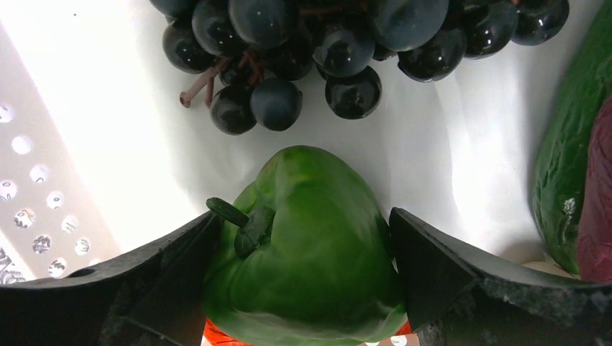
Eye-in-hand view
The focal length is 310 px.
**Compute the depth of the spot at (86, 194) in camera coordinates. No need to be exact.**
0.17 m.

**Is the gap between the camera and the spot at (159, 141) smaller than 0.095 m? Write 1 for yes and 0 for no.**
0

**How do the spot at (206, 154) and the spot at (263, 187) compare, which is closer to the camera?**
The spot at (263, 187).

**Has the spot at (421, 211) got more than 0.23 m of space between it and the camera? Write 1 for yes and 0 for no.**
0

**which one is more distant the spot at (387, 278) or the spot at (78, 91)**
The spot at (78, 91).

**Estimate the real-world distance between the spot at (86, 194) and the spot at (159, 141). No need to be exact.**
0.06 m.

